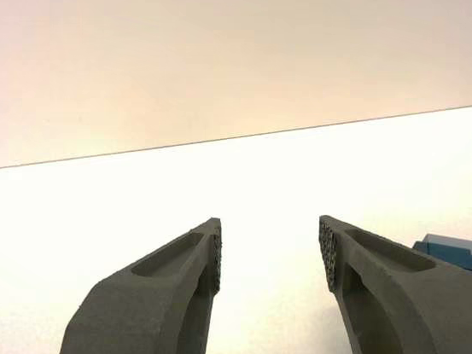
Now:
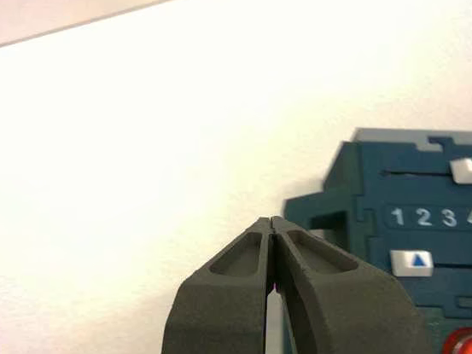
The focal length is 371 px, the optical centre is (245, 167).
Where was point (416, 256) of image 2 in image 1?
hidden
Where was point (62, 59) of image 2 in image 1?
[206, 160]
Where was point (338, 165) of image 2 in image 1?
hidden
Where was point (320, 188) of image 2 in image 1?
hidden
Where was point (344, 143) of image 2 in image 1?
[416, 242]
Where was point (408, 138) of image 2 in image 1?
[465, 246]
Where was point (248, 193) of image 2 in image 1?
hidden
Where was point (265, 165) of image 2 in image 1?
hidden
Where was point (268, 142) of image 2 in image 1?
hidden
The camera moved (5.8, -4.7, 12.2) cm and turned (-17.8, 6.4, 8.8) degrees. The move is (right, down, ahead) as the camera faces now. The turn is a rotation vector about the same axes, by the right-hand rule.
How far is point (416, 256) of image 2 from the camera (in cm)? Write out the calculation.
In image 1: hidden, so can't triangulate
Depth by eye ≈ 19.5 cm
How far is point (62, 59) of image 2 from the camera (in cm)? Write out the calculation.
In image 1: (206, 160)
Lens distortion: small
Without the rotation = (206, 160) rotated by (17.8, -6.4, -8.8) degrees = (150, 49)
Parallax in x = 150 − 62 = 88 px
Pixels from centre = 150 − 245 = -95 px
Depth = (focal length × move right − pixels from centre × move ahead) ÷ parallax = (371 × 5.8 − (-95) × 12.2) ÷ 88 = (2151.8 − (-1159)) ÷ 88 = 3310.8 ÷ 88 = 37.6 cm
